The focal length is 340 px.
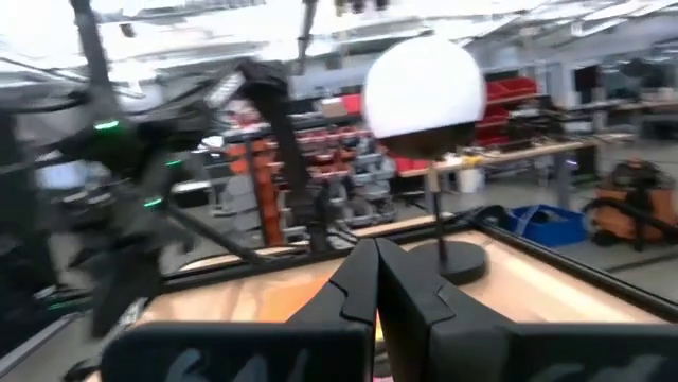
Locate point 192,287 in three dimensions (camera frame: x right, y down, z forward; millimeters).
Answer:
(-331, 211, 761)

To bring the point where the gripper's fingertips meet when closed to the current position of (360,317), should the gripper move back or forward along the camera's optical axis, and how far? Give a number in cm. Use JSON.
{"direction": "back", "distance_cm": 5.0}

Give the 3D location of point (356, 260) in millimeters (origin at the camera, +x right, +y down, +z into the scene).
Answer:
(4, 17, 87)

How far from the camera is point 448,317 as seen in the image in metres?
0.06

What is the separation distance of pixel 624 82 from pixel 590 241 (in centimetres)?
313.5

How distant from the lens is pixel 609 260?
2.37 metres

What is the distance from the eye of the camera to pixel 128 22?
409.7 centimetres

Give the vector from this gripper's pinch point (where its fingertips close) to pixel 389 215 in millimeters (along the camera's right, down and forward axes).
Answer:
(349, 152, 2409)

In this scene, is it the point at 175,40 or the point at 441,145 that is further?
the point at 175,40

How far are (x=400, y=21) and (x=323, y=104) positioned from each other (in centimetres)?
295.4

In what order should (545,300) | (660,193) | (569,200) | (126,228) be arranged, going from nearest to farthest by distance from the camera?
(126,228) < (545,300) < (660,193) < (569,200)

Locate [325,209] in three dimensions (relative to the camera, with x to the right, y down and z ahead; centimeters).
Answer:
(-3.2, 3.7, 74.9)

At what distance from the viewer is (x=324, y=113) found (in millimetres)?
2516

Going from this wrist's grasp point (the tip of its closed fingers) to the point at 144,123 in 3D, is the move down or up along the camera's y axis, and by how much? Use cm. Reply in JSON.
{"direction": "up", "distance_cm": 9.5}

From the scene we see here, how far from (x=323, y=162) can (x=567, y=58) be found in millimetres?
4374

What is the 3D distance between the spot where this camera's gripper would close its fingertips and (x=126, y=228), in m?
0.30

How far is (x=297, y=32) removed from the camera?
4.61 metres

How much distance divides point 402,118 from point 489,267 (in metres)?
0.32

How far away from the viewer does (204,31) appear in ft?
14.16

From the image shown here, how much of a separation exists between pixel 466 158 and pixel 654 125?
11.220 ft

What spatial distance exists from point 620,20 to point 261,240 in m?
5.54

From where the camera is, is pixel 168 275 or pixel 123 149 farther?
pixel 168 275

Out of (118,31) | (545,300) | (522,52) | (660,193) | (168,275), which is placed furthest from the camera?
(522,52)

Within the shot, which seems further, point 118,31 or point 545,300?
point 118,31

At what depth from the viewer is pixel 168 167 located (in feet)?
1.28

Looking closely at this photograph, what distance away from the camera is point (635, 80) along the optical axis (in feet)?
14.71

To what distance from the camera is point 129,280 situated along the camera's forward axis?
1.060 feet
